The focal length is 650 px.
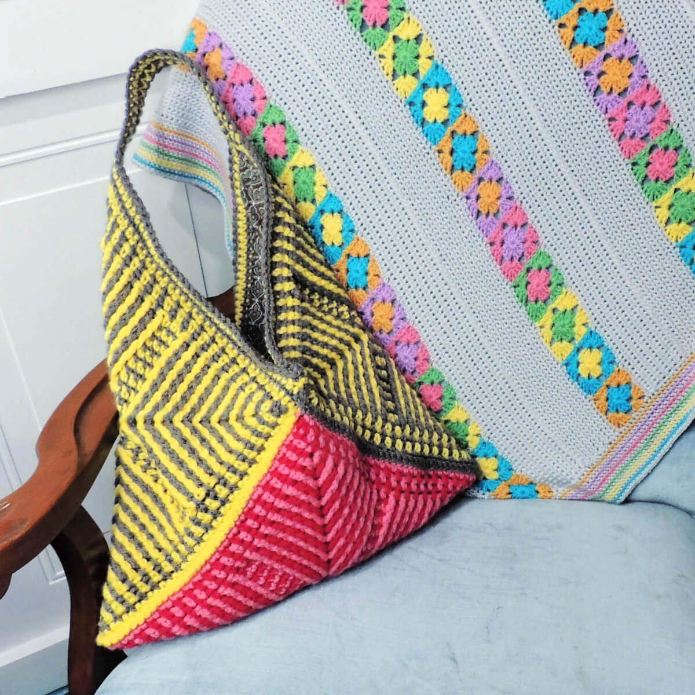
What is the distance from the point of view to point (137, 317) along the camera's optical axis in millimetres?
678

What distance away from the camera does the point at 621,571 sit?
0.73 m

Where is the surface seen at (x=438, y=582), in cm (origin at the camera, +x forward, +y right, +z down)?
(74, 10, 27)

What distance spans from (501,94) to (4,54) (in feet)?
2.01

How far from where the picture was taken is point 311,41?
729mm

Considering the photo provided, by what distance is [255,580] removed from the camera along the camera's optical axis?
0.67m

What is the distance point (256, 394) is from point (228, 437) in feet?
0.17

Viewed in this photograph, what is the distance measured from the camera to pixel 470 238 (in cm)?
77

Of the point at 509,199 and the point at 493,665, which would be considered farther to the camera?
the point at 509,199

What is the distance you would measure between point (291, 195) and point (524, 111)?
11.2 inches

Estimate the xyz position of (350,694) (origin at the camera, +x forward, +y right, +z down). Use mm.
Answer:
(625, 3, 333)

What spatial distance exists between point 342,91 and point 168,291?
0.30 metres

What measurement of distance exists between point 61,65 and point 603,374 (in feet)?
2.62

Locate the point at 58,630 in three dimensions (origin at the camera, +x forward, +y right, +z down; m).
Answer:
(1.14, -0.51, 0.50)

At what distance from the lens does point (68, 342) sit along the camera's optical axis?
3.24ft

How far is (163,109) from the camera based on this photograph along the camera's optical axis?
0.81m

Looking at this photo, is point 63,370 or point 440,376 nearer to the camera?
point 440,376

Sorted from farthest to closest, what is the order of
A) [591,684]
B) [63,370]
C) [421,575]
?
[63,370], [421,575], [591,684]

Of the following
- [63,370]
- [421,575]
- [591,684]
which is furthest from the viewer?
[63,370]

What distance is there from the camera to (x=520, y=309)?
31.3 inches

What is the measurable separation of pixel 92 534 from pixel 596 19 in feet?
2.60

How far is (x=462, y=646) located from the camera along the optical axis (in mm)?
666

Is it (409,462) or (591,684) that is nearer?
(591,684)
